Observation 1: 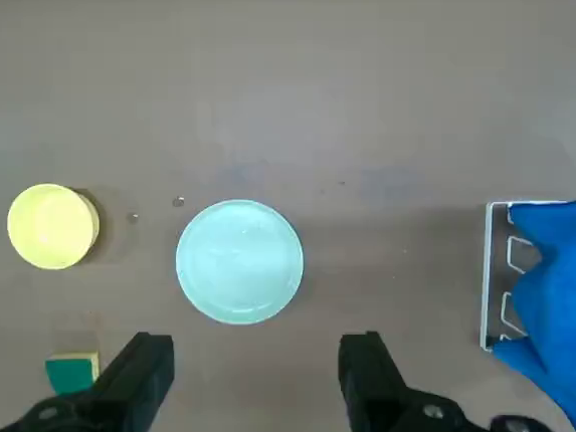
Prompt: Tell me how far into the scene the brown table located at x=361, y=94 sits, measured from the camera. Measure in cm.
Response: about 55.6 centimetres

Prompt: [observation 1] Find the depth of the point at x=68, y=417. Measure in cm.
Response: about 8.7 centimetres

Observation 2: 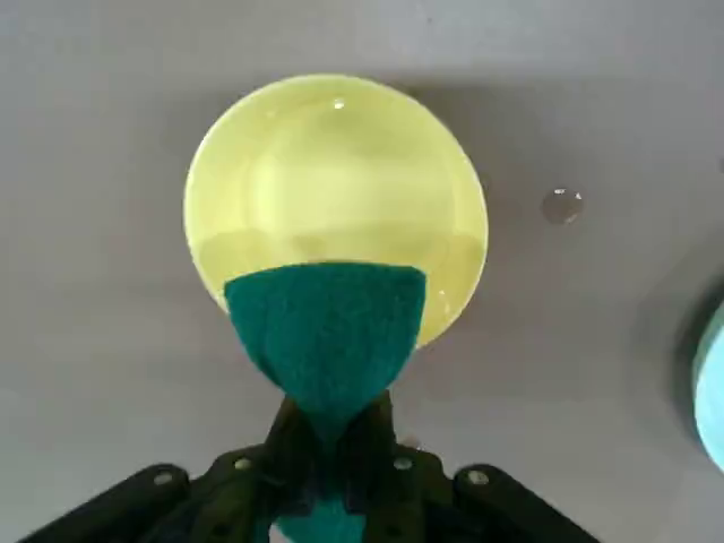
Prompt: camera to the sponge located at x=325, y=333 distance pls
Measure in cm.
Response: about 13.2 centimetres

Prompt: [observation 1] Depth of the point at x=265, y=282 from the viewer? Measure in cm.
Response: about 58.0 centimetres

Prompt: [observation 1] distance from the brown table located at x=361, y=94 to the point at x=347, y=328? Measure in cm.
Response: about 34.6 centimetres

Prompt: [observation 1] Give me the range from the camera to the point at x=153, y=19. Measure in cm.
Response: about 54.3 centimetres

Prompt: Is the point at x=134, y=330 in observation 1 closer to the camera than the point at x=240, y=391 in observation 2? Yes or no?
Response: no

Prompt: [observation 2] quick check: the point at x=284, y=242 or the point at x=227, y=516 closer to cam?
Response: the point at x=227, y=516

